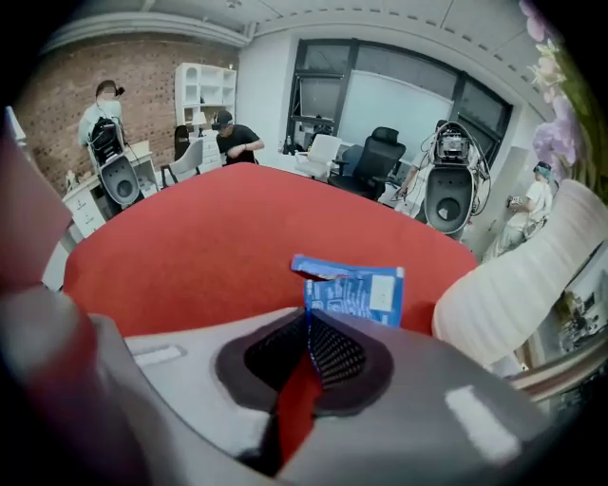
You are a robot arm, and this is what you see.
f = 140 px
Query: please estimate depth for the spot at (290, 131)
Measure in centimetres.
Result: 240 centimetres.
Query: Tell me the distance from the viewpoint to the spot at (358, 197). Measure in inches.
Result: 14 inches.
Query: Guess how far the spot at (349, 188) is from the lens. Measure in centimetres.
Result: 139 centimetres.
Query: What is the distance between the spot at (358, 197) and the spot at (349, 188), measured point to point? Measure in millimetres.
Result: 1158 millimetres.
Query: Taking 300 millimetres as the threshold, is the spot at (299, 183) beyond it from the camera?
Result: Yes.
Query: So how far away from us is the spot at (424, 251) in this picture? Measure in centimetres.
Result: 23 centimetres.
